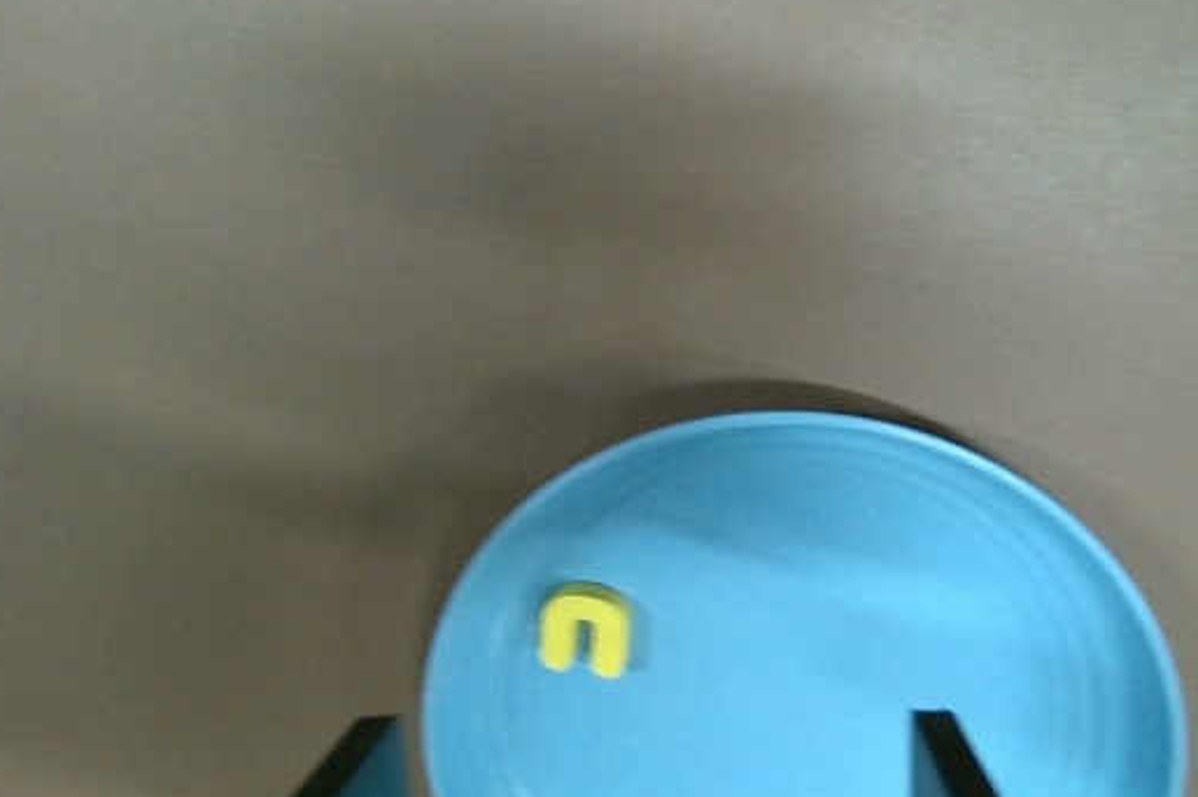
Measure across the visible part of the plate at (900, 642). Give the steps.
True size: about 19.2 cm
Edges: (425, 683), (1178, 683)
Size in pixels = 1178 - 425 = 753 px
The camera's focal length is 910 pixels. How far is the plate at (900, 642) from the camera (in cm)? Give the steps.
Depth = focal length * true size / size in pixels = 910 * 19.2 / 753 = 23.2 cm
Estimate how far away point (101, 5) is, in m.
0.22
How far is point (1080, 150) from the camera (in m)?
0.21
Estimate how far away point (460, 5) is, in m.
0.21
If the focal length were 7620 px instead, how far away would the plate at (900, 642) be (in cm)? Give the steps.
Depth = focal length * true size / size in pixels = 7620 * 19.2 / 753 = 194.3 cm
